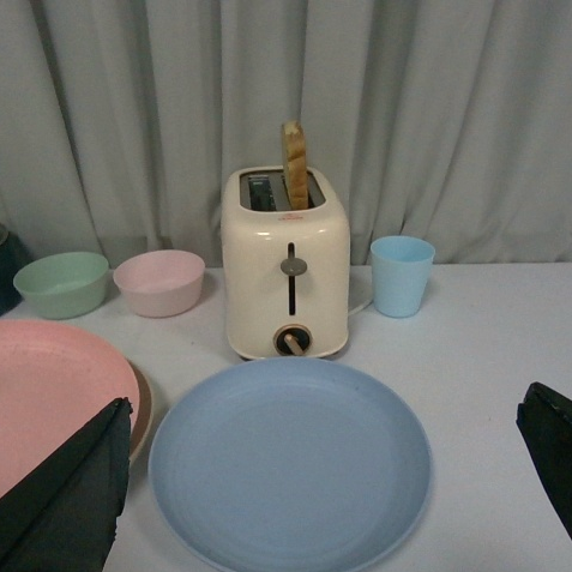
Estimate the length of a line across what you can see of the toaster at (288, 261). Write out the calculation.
Real size ≈ 12.5 cm
Edges: (223, 263), (348, 260)
Size in pixels = √((348 - 223)² + (263 - 260)²) = 125 px
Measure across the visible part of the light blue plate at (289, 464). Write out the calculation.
Real size ≈ 22.2 cm
Edges: (150, 466), (429, 466)
Size in pixels = 429 - 150 = 279 px
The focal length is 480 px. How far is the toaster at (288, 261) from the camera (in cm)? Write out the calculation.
Distance = focal length · real size / size in pixels = 480 · 12.5 / 125 = 48.0 cm
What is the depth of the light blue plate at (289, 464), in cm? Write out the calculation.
Distance = focal length · real size / size in pixels = 480 · 22.2 / 279 = 38.2 cm
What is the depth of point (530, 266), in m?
0.71
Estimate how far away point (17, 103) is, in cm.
57.4
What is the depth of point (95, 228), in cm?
68.1
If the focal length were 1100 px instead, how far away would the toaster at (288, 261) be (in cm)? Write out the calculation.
Distance = focal length · real size / size in pixels = 1100 · 12.5 / 125 = 110.0 cm
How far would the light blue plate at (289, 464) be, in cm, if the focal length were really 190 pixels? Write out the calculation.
Distance = focal length · real size / size in pixels = 190 · 22.2 / 279 = 15.1 cm
